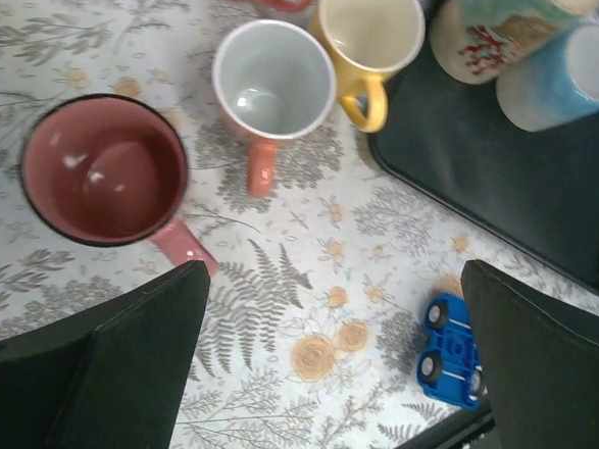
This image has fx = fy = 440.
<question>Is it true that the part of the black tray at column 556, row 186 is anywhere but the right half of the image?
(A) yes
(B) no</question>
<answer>B</answer>
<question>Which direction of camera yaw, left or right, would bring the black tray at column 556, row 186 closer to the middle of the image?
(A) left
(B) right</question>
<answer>B</answer>
